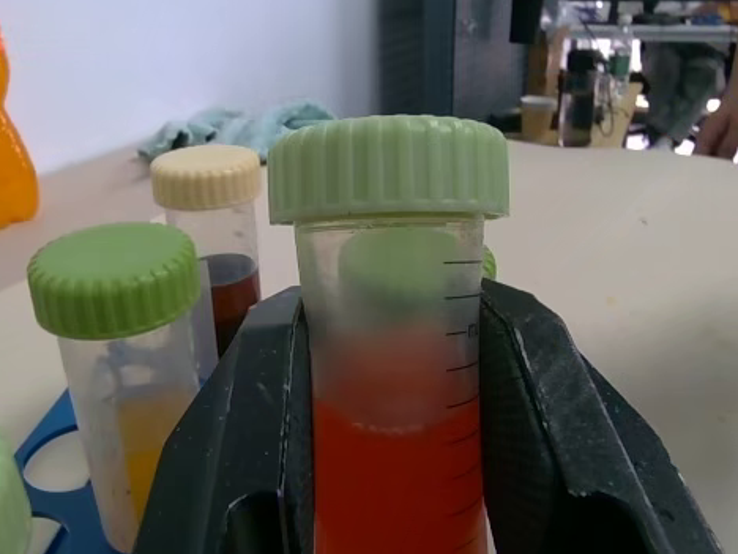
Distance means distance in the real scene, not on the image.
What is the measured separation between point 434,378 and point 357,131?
0.107 feet

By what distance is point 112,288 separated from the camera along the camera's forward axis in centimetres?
11.6

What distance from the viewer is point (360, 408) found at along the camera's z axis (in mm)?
82

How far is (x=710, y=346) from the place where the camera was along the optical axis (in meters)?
0.31

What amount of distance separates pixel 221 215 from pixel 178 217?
1.4cm

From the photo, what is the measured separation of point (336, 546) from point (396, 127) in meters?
0.06

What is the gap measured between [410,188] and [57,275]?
0.08 meters

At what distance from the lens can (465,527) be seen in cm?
8.6

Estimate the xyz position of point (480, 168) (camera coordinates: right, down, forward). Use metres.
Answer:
(0.014, -0.014, 0.079)

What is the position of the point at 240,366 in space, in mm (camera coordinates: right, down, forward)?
(-15, 11, 72)

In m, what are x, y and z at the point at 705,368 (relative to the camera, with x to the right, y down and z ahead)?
(0.152, 0.042, 0.294)

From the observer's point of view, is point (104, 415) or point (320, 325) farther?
point (104, 415)

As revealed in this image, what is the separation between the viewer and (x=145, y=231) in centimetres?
13.9

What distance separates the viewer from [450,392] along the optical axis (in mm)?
82

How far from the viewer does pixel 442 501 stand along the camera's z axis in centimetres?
8.4

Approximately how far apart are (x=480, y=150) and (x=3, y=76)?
469 mm

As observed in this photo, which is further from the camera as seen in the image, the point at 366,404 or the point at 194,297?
the point at 194,297

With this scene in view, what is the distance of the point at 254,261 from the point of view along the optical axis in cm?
20.2

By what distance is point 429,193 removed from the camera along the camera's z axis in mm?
75

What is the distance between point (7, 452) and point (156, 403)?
4.8cm

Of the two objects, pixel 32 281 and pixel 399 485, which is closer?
pixel 399 485

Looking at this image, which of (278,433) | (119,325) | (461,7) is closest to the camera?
(278,433)

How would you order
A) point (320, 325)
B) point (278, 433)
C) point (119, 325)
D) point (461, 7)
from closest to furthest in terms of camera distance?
point (278, 433) → point (320, 325) → point (119, 325) → point (461, 7)
